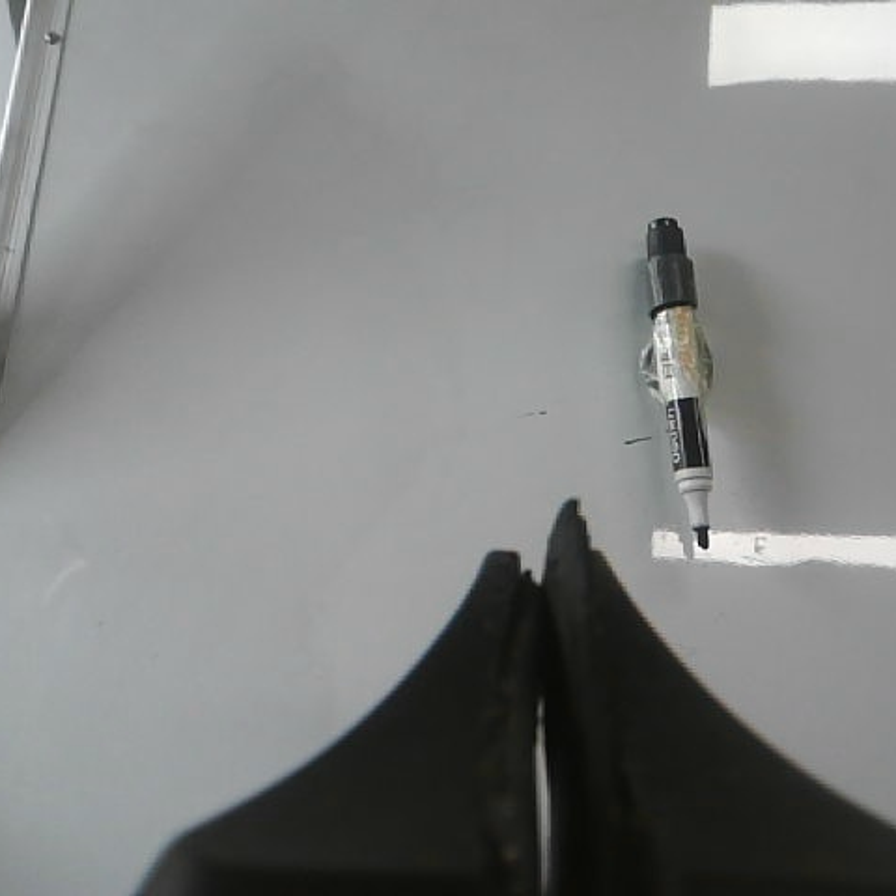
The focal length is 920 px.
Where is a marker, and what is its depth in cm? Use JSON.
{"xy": [678, 363], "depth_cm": 36.6}
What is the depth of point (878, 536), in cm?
37.5
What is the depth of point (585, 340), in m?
0.396
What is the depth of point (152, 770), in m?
0.360
